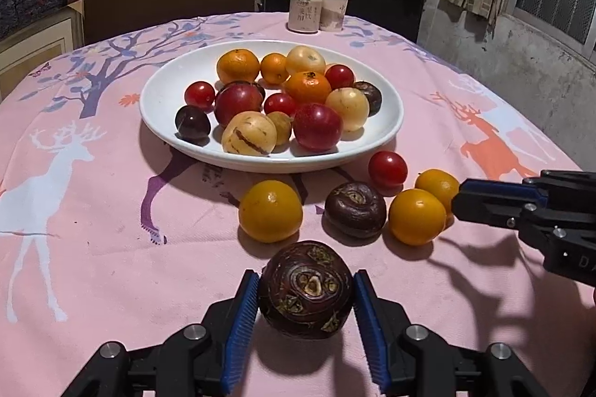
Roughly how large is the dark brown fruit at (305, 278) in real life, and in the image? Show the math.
Physical size ≈ 4.0 cm
Edges: (304, 338), (306, 240)
Size in pixels = √((306 − 304)² + (338 − 240)²) = 98 px
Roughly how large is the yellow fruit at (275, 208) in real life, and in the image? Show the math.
Physical size ≈ 3.7 cm
Edges: (239, 221), (299, 201)
Size in pixels = √((299 − 239)² + (221 − 201)²) = 63 px
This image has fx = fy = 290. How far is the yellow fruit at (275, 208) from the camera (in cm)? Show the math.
Depth = focal length × physical size ÷ size in pixels = 290 × 3.7 ÷ 63 = 17.0 cm
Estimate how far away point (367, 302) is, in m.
0.097
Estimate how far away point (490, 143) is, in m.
0.304
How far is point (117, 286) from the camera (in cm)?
14.1
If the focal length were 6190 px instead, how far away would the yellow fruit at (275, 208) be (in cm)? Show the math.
Depth = focal length × physical size ÷ size in pixels = 6190 × 3.7 ÷ 63 = 363.5 cm
